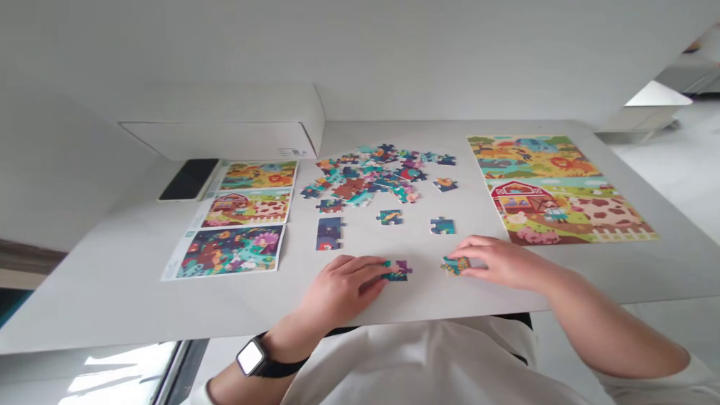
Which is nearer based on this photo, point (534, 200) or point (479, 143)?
point (534, 200)

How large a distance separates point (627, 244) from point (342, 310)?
0.573m

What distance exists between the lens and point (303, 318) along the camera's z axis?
11.45 inches

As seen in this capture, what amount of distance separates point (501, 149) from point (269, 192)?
61.8cm

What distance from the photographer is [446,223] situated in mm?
432

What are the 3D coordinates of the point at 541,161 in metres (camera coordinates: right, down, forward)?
(0.489, -0.149, 0.534)

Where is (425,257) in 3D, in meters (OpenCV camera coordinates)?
(0.120, 0.133, 0.385)

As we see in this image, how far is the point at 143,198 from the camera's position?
23.05 inches

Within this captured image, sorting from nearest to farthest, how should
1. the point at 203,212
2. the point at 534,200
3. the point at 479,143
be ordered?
the point at 534,200 < the point at 203,212 < the point at 479,143

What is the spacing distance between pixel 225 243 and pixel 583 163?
0.885 meters

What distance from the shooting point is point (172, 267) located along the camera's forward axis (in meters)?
0.457

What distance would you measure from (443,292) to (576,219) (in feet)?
1.207

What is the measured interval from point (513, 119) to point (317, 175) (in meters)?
0.685

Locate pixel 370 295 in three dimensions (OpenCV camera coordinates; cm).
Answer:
(1.7, 18.8, 33.0)

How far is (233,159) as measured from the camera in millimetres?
642

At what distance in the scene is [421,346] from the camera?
0.304 m

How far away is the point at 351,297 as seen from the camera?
307mm

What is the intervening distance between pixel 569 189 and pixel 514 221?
20.9 cm

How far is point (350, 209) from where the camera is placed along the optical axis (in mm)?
491

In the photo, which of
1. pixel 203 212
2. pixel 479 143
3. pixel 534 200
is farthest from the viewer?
pixel 479 143

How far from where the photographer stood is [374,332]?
39.8 cm

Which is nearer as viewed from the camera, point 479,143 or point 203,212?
point 203,212
